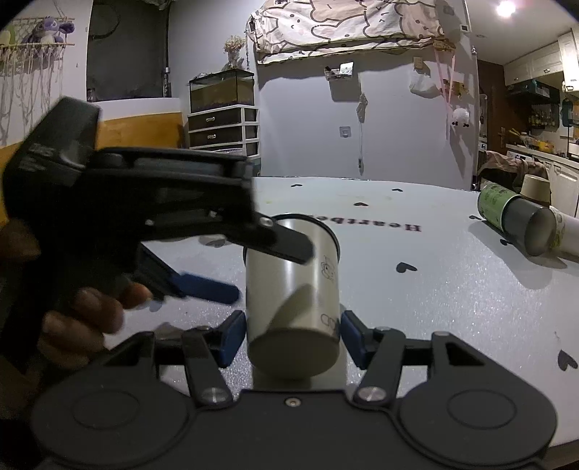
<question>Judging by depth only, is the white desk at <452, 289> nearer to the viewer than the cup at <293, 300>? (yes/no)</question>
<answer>No.</answer>
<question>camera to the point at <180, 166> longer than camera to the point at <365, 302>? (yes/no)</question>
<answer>No.</answer>
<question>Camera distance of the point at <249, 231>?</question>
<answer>4.7 in.</answer>
